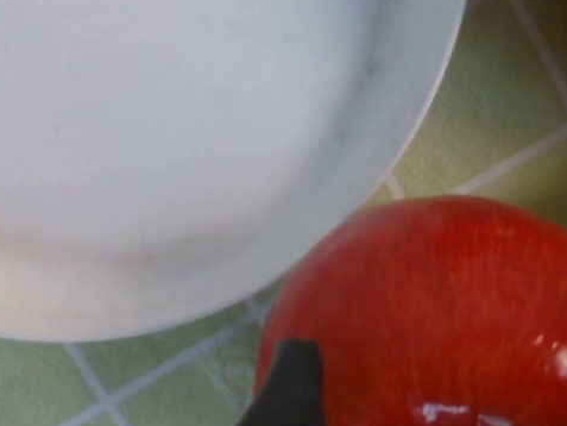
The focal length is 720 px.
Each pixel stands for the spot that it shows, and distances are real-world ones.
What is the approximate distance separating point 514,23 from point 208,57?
0.08 meters

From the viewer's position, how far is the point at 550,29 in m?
0.18

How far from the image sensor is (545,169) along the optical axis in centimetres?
18.9

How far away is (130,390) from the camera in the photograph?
0.20m

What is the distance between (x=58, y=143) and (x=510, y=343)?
12.3 cm

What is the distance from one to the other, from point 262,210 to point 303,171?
14 millimetres

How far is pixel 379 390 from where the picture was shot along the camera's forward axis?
0.385ft

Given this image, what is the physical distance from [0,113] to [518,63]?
0.13 m

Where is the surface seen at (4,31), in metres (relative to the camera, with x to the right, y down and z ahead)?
(-0.070, -0.046, 0.182)

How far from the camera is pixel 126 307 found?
17.7cm

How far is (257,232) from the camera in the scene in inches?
7.16

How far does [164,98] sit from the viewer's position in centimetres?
18.4

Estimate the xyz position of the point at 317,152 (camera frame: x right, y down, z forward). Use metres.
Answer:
(0.009, -0.015, 0.184)

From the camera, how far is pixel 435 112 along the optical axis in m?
0.19

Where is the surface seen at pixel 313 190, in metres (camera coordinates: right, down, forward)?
(0.007, -0.006, 0.181)

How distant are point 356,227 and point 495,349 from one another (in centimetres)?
3.6

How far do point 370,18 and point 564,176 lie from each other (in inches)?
2.54

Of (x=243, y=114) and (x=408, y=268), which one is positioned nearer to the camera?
(x=408, y=268)

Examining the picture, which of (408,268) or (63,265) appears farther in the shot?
(63,265)

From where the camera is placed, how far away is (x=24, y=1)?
0.18 m

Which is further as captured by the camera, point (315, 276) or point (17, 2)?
point (17, 2)
